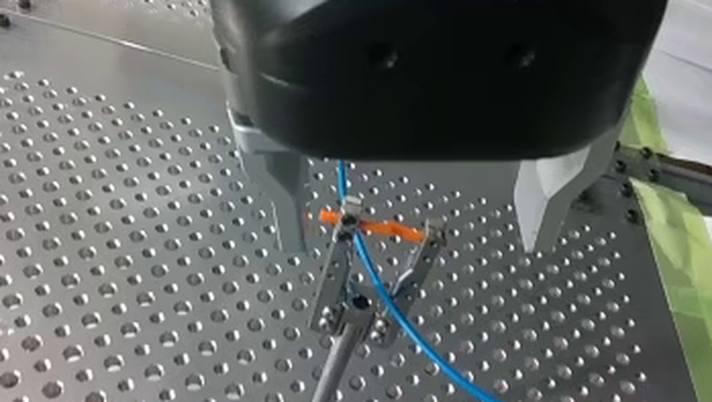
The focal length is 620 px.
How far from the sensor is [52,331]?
12.25 inches

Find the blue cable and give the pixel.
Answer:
(411,325)

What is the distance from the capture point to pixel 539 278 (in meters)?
0.414

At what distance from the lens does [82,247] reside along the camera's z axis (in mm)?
350

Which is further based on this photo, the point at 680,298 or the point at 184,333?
the point at 680,298

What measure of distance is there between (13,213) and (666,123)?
1.792 feet

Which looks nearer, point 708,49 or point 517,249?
point 517,249

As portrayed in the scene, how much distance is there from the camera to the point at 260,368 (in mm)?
321

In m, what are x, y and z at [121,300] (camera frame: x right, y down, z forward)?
(-0.124, 0.053, 0.332)

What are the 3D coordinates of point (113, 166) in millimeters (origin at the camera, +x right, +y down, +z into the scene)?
(-153, -22, 397)

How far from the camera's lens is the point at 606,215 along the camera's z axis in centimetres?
47.0

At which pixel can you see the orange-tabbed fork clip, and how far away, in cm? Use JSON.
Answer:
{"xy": [337, 276], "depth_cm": 19.7}

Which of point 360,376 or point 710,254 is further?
point 710,254

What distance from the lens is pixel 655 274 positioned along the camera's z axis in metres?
0.437

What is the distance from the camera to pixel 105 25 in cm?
49.9

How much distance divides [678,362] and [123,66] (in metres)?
0.434

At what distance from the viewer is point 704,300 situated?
0.429 m

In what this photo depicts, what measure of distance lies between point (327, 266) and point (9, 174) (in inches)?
10.54

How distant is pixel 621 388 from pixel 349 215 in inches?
10.34
